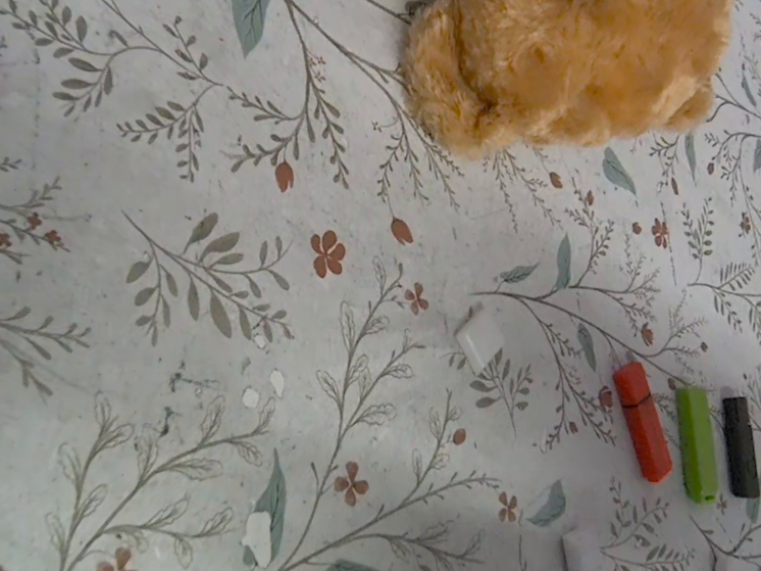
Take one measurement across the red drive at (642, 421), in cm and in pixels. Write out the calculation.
Real size ≈ 5.7 cm
Edge pixels: (625, 363), (661, 480)
Size in the image = √((661 − 625)² + (480 − 363)²) = 122 px
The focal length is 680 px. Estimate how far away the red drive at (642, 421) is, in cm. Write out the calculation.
Depth = focal length × real size ÷ size in the image = 680 × 5.7 ÷ 122 = 31.8 cm
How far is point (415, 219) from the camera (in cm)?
28.1
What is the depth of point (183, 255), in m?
0.224
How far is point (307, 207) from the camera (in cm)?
25.4
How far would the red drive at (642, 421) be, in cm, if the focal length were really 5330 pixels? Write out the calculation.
Depth = focal length × real size ÷ size in the image = 5330 × 5.7 ÷ 122 = 249.0 cm
